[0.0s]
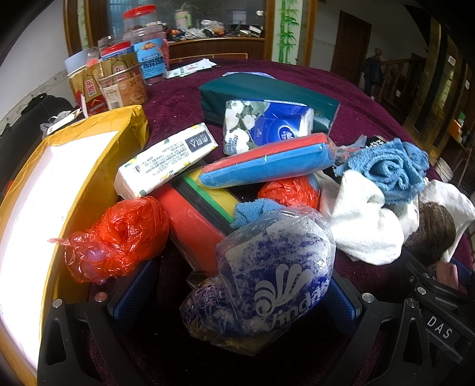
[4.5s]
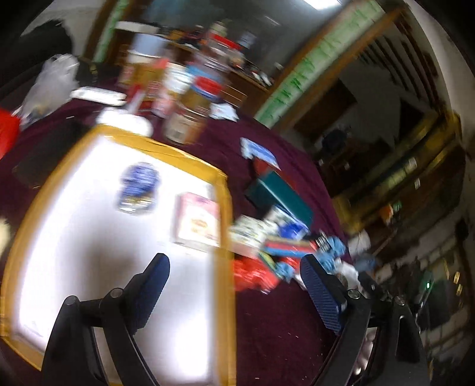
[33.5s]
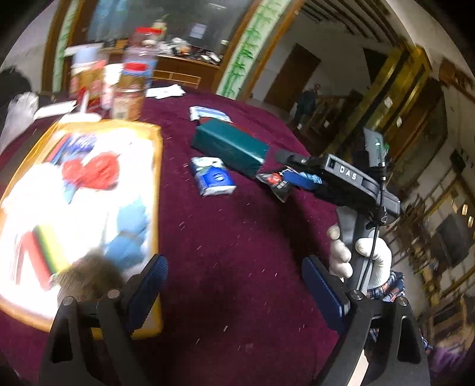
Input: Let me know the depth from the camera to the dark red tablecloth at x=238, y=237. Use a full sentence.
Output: The camera is 0.257 meters from the dark red tablecloth at x=238, y=237.
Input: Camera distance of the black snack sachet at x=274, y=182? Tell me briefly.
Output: Approximately 0.351 meters.
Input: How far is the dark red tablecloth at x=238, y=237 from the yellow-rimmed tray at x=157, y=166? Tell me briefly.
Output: Looks like 0.149 meters.
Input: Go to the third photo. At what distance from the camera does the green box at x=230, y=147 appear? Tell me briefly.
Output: Approximately 0.330 meters.
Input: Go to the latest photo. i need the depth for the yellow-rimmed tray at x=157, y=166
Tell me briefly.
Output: It's about 0.223 meters away.
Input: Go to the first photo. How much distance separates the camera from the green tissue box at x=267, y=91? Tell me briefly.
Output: I'd estimate 0.156 meters.
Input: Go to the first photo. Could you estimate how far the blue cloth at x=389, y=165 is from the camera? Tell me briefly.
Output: 0.072 meters from the camera.
